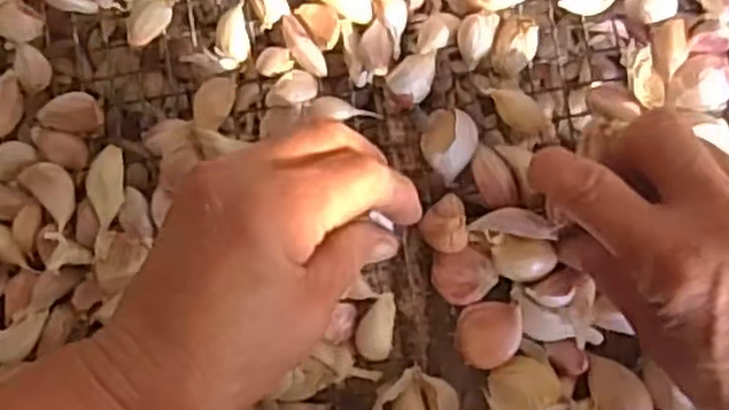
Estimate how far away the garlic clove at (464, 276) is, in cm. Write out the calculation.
Edge pixels: (430, 276), (498, 276)
True span: about 2.9 cm
Span in the image = 498 - 430 = 68 px
Focal length: about 820 px
Distance from the camera = focal length * true span / span in the image = 820 * 2.9 / 68 = 35.0 cm
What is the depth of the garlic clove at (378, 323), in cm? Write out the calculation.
Edge pixels: (383, 292), (376, 362)
True span: about 3.0 cm
Span in the image = sqrt((383 - 376)^2 + (362 - 292)^2) = 70 px
Distance from the camera = focal length * true span / span in the image = 820 * 3.0 / 70 = 35.1 cm
